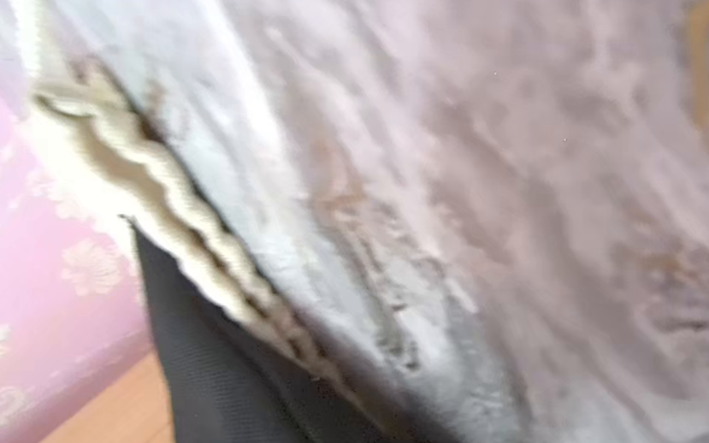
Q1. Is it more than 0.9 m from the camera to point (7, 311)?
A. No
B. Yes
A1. A.

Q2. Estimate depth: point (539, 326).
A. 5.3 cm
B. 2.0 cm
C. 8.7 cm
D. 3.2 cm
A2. C.

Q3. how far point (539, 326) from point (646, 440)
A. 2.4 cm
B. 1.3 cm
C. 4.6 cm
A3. A.

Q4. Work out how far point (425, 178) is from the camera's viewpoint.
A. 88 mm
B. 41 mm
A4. A.

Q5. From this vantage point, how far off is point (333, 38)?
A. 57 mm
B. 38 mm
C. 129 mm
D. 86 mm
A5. D.

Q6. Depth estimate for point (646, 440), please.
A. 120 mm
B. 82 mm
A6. B.

